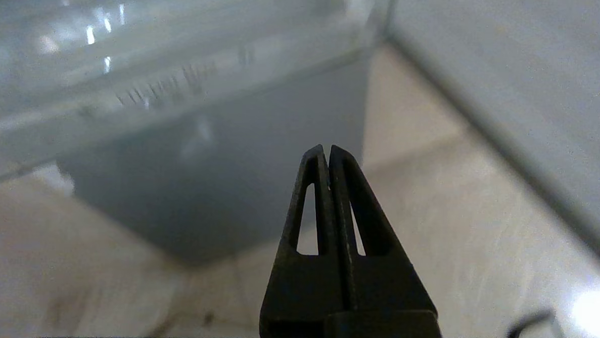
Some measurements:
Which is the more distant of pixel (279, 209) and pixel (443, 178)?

That's pixel (443, 178).

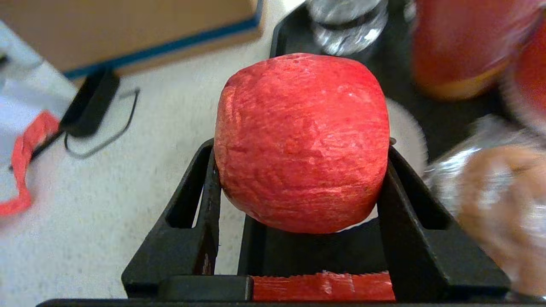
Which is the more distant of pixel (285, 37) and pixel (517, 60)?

That's pixel (285, 37).

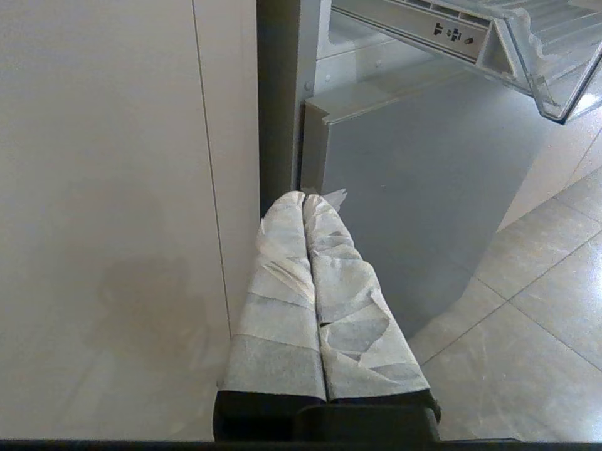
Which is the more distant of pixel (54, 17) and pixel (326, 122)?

That's pixel (326, 122).

